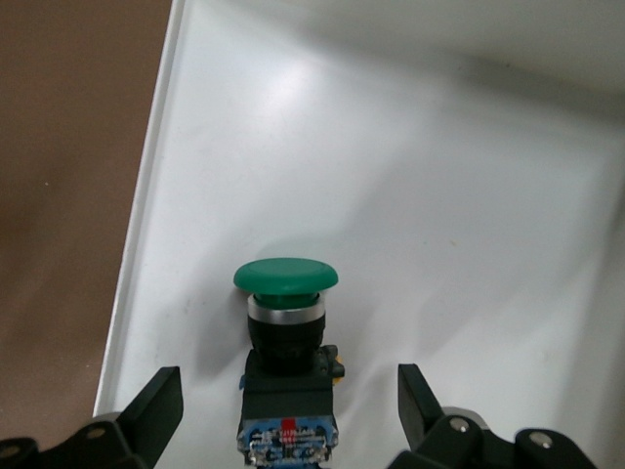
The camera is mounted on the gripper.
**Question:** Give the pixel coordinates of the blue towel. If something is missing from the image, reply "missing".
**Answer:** missing

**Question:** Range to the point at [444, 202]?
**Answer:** around 8.2 inches

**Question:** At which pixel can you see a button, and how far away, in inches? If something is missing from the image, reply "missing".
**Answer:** [285, 362], 6.4 inches

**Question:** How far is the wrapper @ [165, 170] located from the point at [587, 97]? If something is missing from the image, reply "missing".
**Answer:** missing

